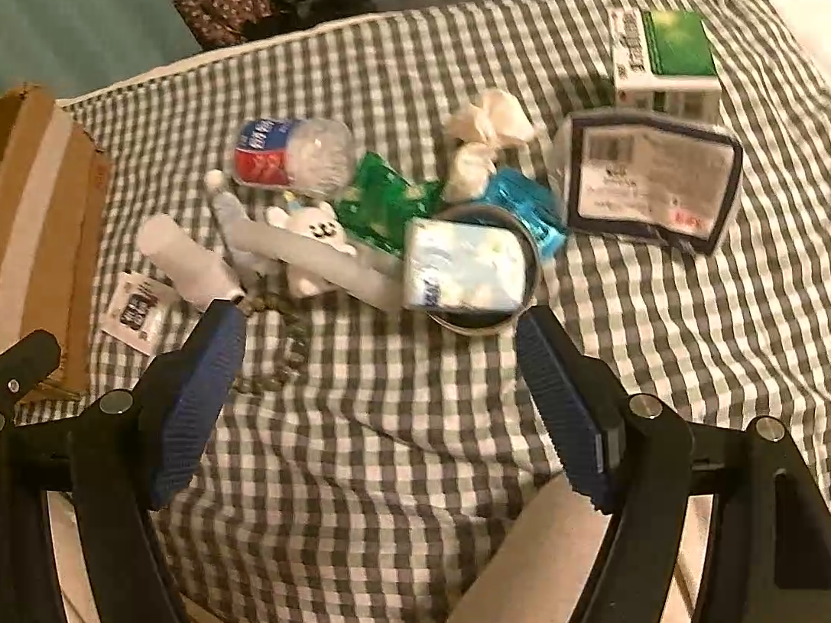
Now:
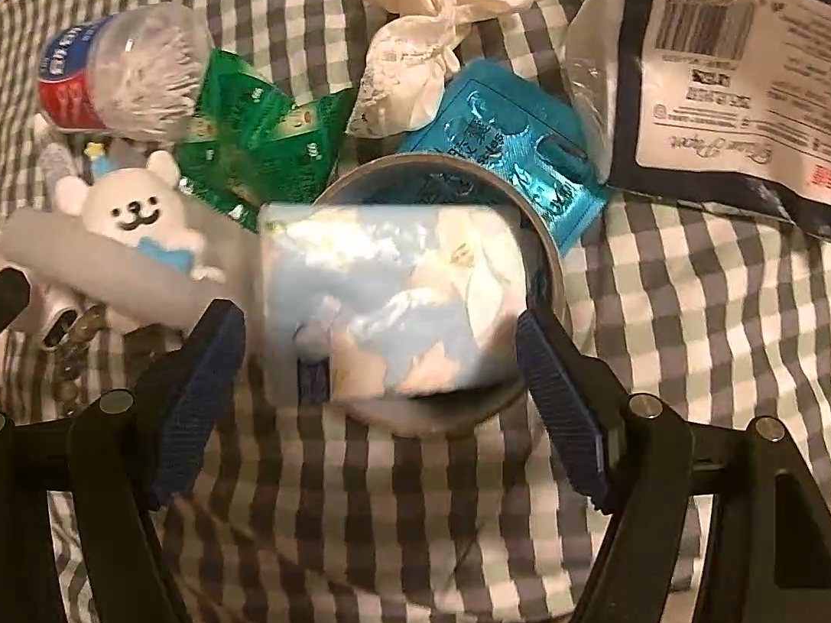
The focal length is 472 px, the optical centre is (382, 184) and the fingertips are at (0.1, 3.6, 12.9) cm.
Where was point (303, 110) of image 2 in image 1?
[415, 187]
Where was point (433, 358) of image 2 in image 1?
[484, 290]
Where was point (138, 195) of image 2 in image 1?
[324, 221]
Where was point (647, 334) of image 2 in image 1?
[585, 294]
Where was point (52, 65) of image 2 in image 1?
[252, 141]
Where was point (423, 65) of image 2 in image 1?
[479, 168]
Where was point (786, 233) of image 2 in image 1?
[666, 250]
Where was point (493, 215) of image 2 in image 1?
[511, 233]
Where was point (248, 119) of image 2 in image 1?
[386, 189]
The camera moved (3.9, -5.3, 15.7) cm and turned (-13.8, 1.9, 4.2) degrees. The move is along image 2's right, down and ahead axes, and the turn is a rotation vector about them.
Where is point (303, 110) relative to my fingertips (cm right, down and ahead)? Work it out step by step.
In image 1: (415, 187)
Lens distortion: small
Without the rotation = (415, 187) rotated by (13.8, -1.9, -4.2) degrees = (396, 69)
Parallax in x = 396 - 303 = 93 px
Pixels from centre = 396 - 382 = 14 px
Depth = (focal length * move right - pixels from centre * move ahead) / parallax = (472 * 3.9 - 14 * 15.7) / 93 = (1840.8 - 219.8) / 93 = 1621 / 93 = 17.4 cm
Right of the camera = (x - centre x) * depth / focal length = (303 - 382) * 17.4 / 472 = -2.9 cm
Down from the camera = (y - centre y) * depth / focal length = (110 - 184) * 17.4 / 472 = -2.7 cm
From the fingertips = (right, down, depth) - fingertips = (-2.9, -2.7, 17.4) - (0.1, 3.6, 12.9) = (-3.0, -6.3, 4.5) cm
Between the fingers? no
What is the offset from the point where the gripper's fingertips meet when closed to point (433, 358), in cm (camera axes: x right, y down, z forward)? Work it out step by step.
In image 1: (484, 290)
Lens distortion: small
Without the rotation = (484, 290) rotated by (13.8, -1.9, -4.2) degrees = (469, 167)
Parallax in y = 167 - 358 = -191 px
Pixels from centre = 167 - 184 = -17 px
Depth = (focal length * move down - pixels from centre * move ahead) / parallax = (472 * (-5.3) - (-17) * 15.7) / (-191) = (-2501.6 - (-266.9)) / (-191) = -2234.7 / (-191) = 11.7 cm
Right of the camera: about 1.3 cm
Down from the camera: about 4.6 cm
From the fingertips = (right, down, depth) - fingertips = (1.3, 4.6, 11.7) - (0.1, 3.6, 12.9) = (1.2, 1.0, -1.2) cm
Between the fingers? yes
